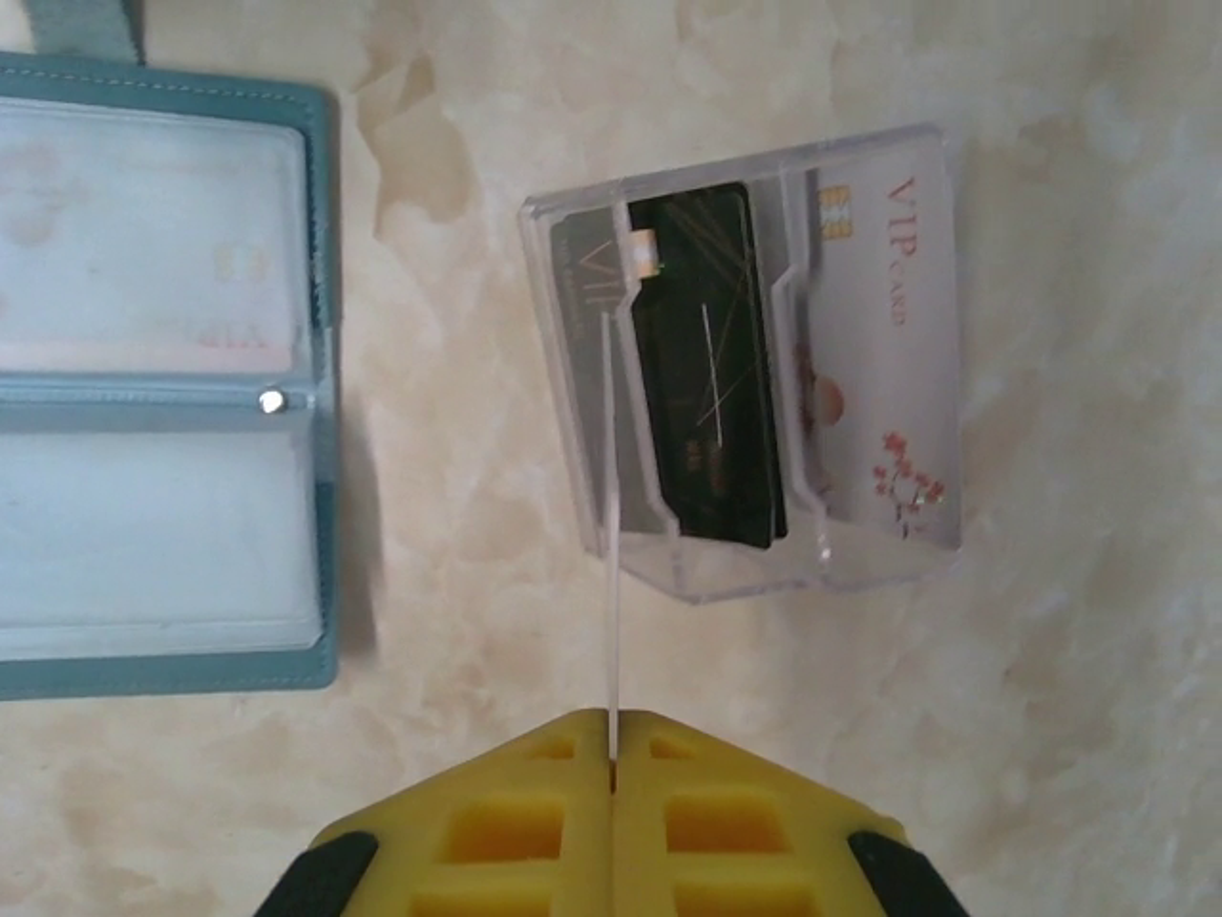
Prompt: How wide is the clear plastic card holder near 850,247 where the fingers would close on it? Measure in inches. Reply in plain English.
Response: The span of the clear plastic card holder near 850,247 from edge to edge is 4.2 inches.

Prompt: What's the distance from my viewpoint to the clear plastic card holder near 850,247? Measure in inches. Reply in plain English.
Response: Relative to the camera, the clear plastic card holder near 850,247 sits at a depth of 6.6 inches.

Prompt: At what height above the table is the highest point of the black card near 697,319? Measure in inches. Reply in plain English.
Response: The top of the black card near 697,319 is 1.9 inches above the table.

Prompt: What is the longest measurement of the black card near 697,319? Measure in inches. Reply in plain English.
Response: The length of the black card near 697,319 is about 3.4 inches.

